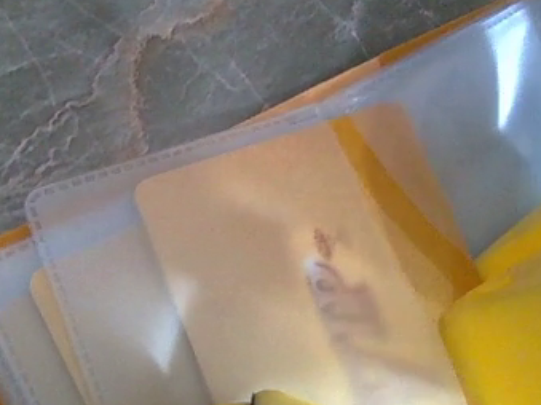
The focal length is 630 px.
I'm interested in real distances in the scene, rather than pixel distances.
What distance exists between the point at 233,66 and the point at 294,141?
0.020 metres

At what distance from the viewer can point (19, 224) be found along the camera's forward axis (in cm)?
9.9

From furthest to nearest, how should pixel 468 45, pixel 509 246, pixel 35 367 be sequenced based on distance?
pixel 468 45, pixel 509 246, pixel 35 367

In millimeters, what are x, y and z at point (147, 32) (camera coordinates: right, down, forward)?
(-23, -31, 114)

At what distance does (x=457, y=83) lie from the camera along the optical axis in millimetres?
133

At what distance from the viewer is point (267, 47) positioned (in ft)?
0.405

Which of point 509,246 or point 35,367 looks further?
point 509,246

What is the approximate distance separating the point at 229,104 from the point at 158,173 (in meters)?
0.021

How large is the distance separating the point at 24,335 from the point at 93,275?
1.3 centimetres

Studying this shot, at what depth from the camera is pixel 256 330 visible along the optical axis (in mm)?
101

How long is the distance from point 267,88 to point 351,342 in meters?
0.050

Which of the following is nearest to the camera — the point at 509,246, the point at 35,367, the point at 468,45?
the point at 35,367

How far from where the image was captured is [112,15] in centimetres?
11.3

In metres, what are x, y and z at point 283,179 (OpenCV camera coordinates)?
(0.002, -0.004, 0.109)

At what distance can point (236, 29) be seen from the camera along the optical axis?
122 mm

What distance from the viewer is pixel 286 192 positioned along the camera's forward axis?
0.355ft

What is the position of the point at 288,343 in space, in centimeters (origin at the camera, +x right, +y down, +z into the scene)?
(0.3, 2.3, 10.3)

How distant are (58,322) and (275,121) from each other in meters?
0.051

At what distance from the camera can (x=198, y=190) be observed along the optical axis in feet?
0.343

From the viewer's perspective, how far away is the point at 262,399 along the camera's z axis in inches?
3.47

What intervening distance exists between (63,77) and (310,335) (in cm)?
6.1

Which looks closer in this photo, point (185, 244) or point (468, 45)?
point (185, 244)
